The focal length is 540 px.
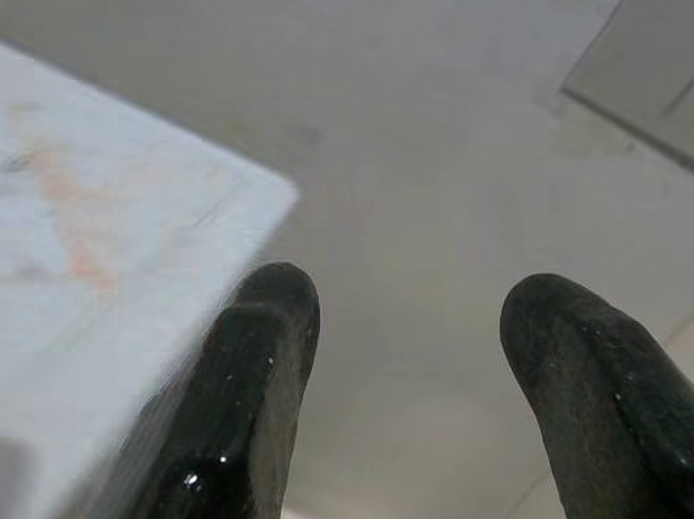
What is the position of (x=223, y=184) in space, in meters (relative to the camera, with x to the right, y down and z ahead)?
(-0.079, -0.049, 0.348)

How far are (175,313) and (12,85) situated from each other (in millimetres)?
218

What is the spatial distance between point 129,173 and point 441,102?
1.092 feet

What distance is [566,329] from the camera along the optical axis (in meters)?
0.079

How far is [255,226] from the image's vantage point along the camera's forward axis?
1.055ft

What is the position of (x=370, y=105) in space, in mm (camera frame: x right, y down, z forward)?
(26, -161, 553)

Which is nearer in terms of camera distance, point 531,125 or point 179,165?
point 179,165

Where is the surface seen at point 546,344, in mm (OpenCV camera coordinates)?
(33, 14, 86)

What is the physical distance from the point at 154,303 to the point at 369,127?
37.4cm

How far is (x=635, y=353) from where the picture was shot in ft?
0.223

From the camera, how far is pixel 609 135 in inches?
20.29

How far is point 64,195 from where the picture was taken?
281 mm

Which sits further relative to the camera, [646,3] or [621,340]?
[646,3]

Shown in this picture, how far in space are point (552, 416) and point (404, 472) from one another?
2.648 feet

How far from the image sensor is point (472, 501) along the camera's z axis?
83.3 cm

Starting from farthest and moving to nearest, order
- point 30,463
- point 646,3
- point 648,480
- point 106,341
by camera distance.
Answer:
point 646,3, point 106,341, point 30,463, point 648,480

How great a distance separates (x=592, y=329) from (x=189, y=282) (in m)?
0.220

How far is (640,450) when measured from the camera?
0.059 m

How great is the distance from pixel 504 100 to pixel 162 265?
0.392 m

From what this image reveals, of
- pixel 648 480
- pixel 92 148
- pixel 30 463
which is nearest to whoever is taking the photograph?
pixel 648 480

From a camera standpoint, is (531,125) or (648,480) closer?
(648,480)

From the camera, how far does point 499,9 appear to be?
19.09 inches

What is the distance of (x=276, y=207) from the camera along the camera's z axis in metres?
0.347
